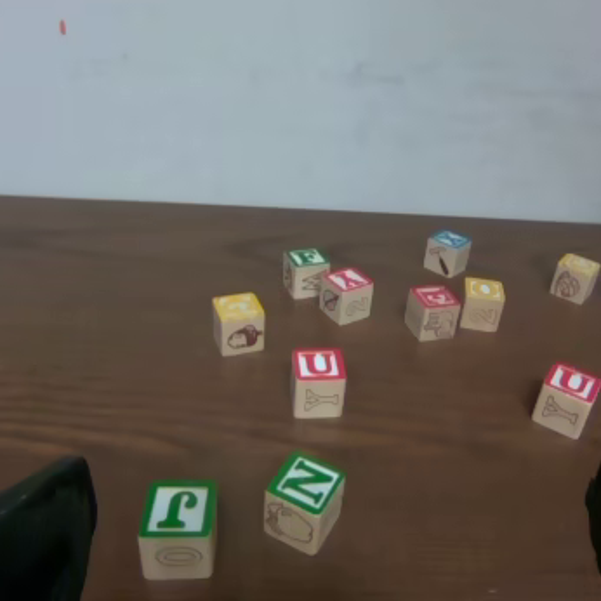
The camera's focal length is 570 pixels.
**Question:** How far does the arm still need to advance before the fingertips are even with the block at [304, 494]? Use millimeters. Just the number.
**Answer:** 121

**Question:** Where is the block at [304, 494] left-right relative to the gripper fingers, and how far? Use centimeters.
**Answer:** 1.4 left

